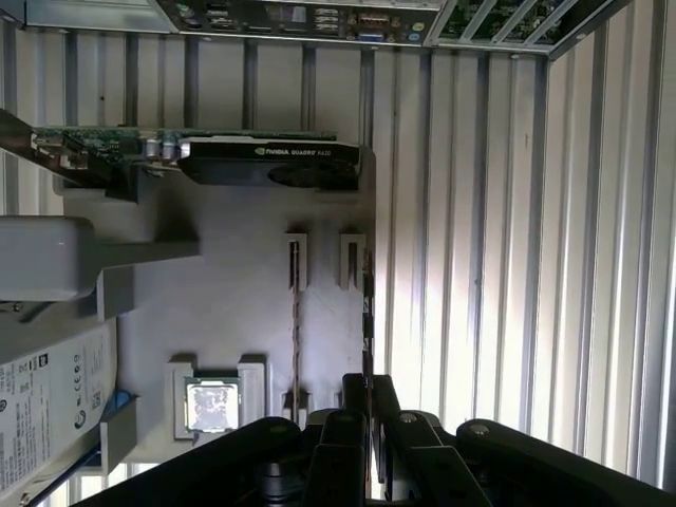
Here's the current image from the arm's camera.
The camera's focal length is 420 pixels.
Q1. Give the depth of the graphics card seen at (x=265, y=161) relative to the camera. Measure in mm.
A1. 202 mm

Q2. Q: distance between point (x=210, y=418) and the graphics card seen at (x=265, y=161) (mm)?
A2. 173 mm

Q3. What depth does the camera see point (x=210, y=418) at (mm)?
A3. 270 mm

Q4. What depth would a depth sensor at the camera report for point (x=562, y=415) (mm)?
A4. 295 mm

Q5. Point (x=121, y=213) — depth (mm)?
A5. 272 mm

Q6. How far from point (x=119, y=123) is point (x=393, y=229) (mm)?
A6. 196 mm

